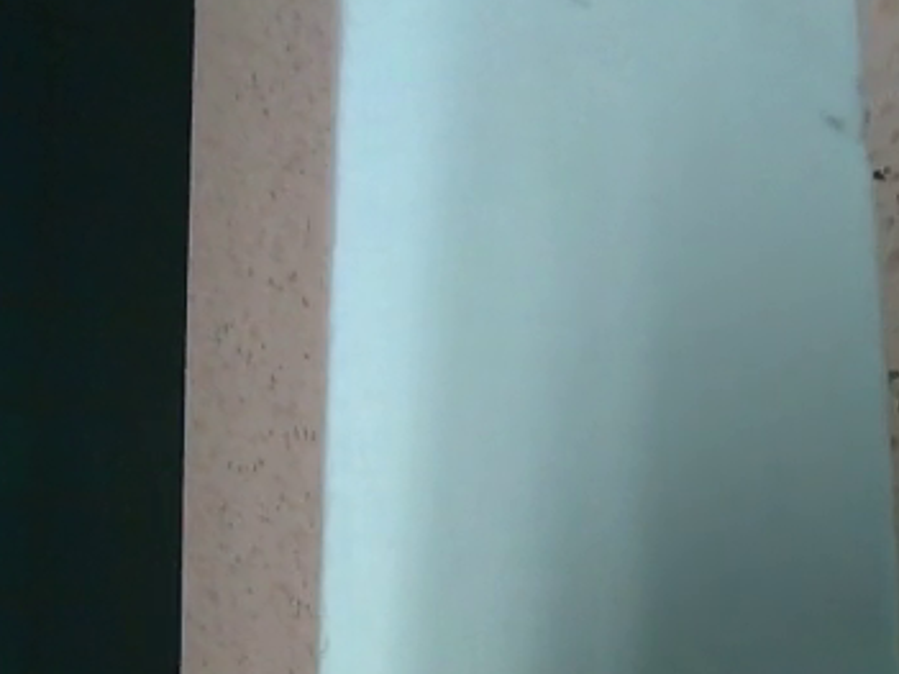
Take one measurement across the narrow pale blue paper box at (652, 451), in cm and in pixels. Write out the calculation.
Real span ≈ 3.8 cm
Edge pixels: (326, 451), (890, 451)
Apparent span = 890 - 326 = 564 px
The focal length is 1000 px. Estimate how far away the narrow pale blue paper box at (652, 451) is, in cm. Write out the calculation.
Distance = focal length · real span / apparent span = 1000 · 3.8 / 564 = 6.7 cm
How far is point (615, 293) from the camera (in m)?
0.066
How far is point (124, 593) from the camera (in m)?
0.401
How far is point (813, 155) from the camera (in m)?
0.070
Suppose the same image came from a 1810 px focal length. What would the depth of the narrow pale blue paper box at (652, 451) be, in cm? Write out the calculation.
Distance = focal length · real span / apparent span = 1810 · 3.8 / 564 = 12.2 cm
